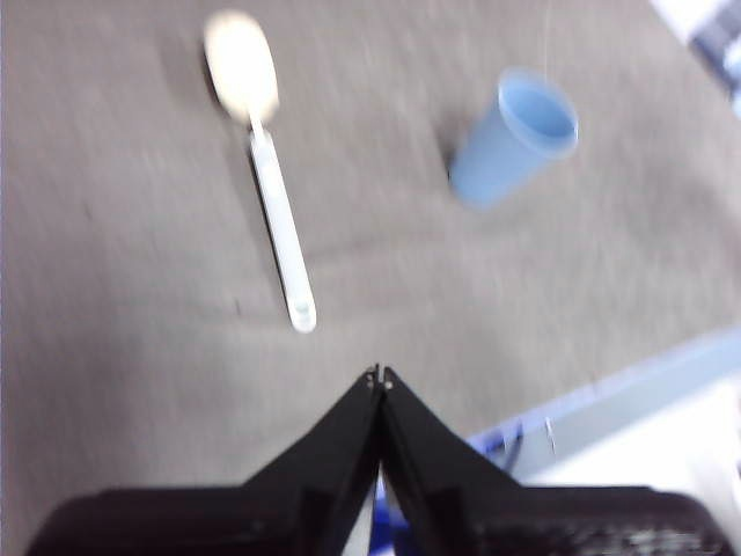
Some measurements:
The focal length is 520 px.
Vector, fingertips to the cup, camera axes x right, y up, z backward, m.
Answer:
(0.117, 0.134, -0.309)
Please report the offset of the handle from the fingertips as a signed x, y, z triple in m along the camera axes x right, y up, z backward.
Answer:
(-0.061, 0.019, -0.257)
